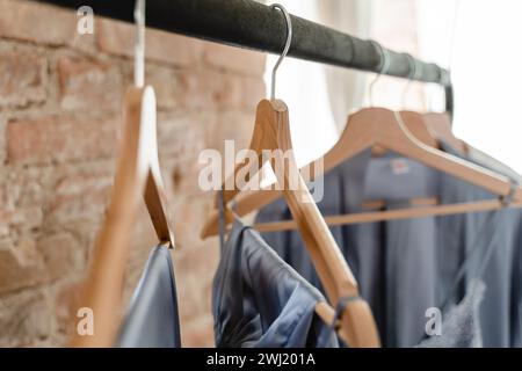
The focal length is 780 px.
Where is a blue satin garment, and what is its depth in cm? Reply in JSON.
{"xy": [263, 299], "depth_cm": 71.1}
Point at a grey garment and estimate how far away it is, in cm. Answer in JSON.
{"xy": [377, 241], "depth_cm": 103.6}
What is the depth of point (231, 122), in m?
1.22
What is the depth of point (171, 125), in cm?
107.7
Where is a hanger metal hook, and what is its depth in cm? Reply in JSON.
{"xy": [285, 46], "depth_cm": 68.2}
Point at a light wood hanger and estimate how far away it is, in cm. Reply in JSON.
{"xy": [306, 216], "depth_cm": 61.2}
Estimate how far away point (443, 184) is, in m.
1.03
